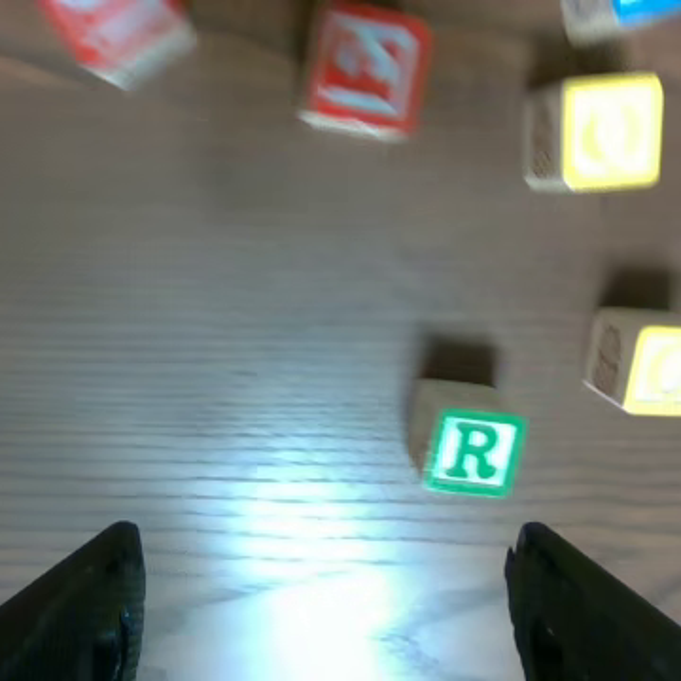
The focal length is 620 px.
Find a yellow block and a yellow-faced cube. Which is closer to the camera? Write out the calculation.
Yellow block: pixel (613, 103), depth: about 17.7 cm
Yellow-faced cube: pixel (651, 356), depth: about 20.0 cm
Compare the depths: 17.7 < 20.0
Answer: yellow block
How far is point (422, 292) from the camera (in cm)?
21.8
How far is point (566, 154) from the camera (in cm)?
18.1
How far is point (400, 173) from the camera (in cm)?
20.7
